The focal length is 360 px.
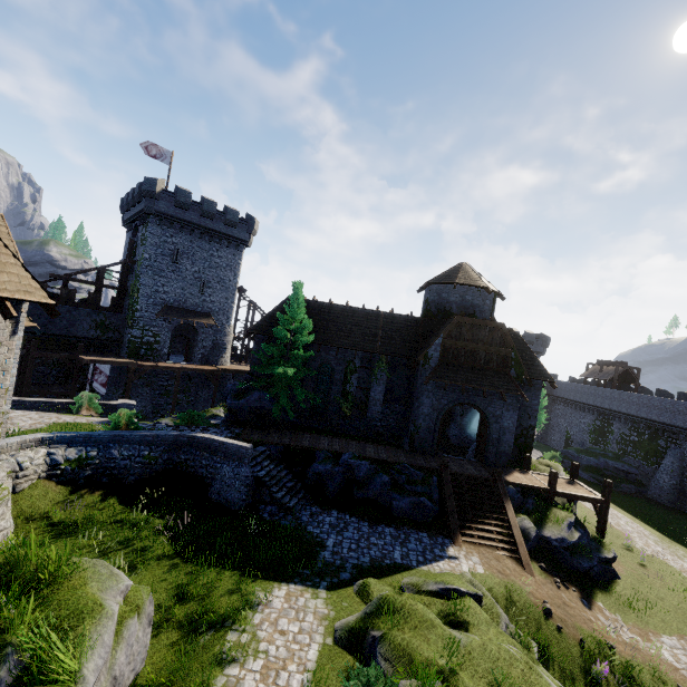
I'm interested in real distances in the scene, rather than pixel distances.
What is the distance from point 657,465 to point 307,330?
40565 mm

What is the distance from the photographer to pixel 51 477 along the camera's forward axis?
14.1m

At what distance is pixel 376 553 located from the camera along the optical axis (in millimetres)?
14443

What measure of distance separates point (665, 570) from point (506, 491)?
11.9m

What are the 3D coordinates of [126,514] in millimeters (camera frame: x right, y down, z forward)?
(-8427, 6661, 14045)

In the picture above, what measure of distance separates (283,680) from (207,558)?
5.48 m

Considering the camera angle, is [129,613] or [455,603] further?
[455,603]

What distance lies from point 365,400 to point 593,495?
47.5ft

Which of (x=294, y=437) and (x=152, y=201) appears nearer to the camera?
(x=294, y=437)

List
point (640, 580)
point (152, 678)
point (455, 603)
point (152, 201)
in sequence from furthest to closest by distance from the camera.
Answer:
1. point (152, 201)
2. point (640, 580)
3. point (455, 603)
4. point (152, 678)

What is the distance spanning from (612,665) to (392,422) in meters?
15.3

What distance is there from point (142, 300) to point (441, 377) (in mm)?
28882

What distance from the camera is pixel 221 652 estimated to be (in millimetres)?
8612

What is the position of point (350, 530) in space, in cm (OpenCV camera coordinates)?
(33, 831, 1593)

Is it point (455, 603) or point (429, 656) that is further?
point (455, 603)

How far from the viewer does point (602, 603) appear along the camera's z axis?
53.6ft

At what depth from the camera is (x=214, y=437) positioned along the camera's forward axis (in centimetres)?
1748

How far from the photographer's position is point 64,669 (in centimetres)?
558

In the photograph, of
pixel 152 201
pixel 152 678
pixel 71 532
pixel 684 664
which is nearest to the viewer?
pixel 152 678

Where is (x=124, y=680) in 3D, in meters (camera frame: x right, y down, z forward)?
(-4.41, 6.80, 7.31)

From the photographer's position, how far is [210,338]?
3922cm

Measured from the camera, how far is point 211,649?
29.1 feet

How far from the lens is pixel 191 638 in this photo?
9.35m
